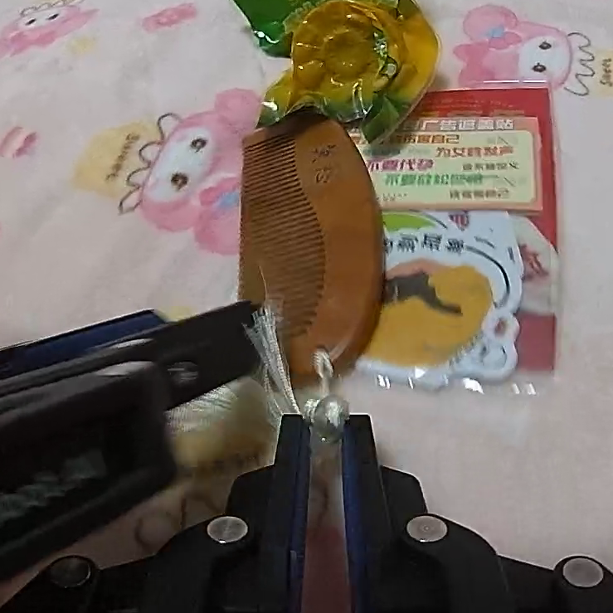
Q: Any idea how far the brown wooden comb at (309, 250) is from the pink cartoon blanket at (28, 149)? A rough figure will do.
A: Measured in 3D, the distance from the brown wooden comb at (309, 250) to the pink cartoon blanket at (28, 149) is 156 mm.
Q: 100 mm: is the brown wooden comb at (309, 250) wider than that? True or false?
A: False.
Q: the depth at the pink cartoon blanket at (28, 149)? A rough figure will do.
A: The camera sees the pink cartoon blanket at (28, 149) at a depth of 212 mm.
